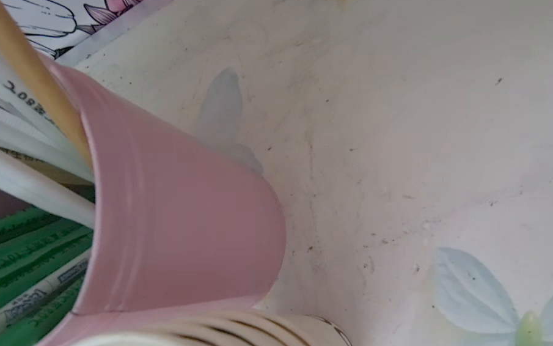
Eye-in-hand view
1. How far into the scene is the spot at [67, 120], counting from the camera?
138 millimeters.
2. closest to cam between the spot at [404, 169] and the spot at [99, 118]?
The spot at [99, 118].
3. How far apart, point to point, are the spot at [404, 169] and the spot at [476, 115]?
50 millimeters.
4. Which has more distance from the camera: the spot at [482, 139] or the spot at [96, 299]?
The spot at [482, 139].
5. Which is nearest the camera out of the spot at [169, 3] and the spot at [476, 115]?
The spot at [476, 115].
